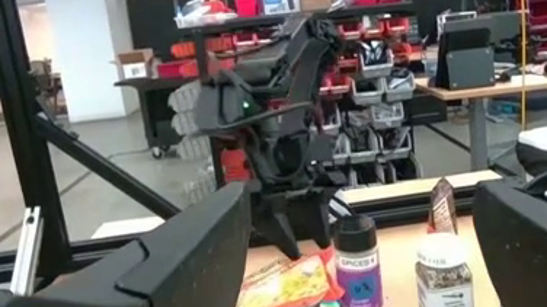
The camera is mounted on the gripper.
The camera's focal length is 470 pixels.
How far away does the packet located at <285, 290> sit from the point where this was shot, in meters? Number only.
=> 0.503
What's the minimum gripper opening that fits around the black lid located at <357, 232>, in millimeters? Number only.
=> 41
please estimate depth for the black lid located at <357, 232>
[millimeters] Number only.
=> 468
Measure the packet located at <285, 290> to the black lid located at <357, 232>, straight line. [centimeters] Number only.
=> 10.8
